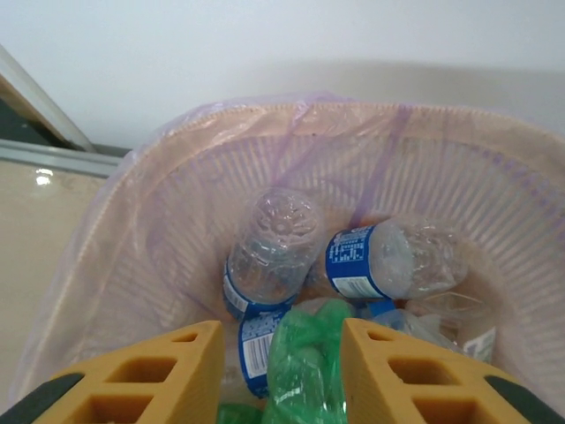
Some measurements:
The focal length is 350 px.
[request] Depth to the surface at x=398, y=305, please.
[reply] Approximately 25 cm
[request] Could you tell me how far apart the surface at x=32, y=300 and the crumpled green bottle at x=305, y=371 really are?
[reply] Approximately 50 cm
[request] Roughly how far is the surface at x=177, y=291 from the surface at x=403, y=111 in the actual scene?
[reply] Approximately 18 cm
[request] Looking at this photo, would you say the surface at x=177, y=291 is nearer to the camera than the crumpled green bottle at x=305, y=371? (yes/no)
[reply] No
